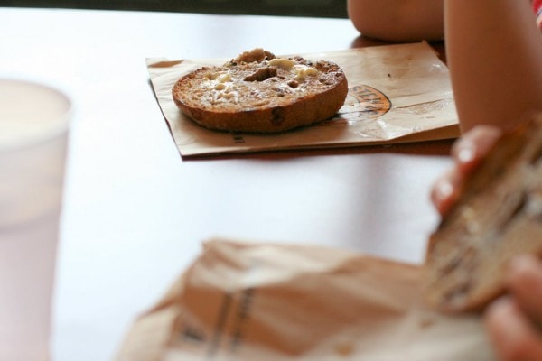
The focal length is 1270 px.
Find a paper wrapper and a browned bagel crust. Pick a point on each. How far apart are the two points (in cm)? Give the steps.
Paper wrapper: pixel (364, 115), depth ≈ 76.5 cm
Browned bagel crust: pixel (262, 94), depth ≈ 76.2 cm
Gap across the image ≈ 6.3 cm
Depth gap = 76.5 − 76.2 = 0.3 cm
Distance = √(gap across the image² + depth gap²) = √(6.3² + 0.3²) = 6.3 cm
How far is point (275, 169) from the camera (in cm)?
69.5
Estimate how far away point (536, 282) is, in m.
0.488
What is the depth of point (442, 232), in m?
0.560
